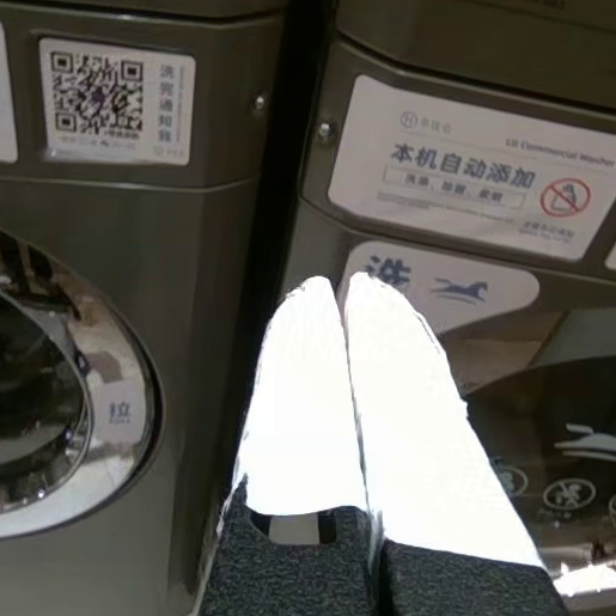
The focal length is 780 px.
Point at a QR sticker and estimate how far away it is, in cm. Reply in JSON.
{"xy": [116, 89], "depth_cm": 52.9}
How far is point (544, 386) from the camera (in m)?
0.723
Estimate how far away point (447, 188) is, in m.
0.551
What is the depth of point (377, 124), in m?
0.526
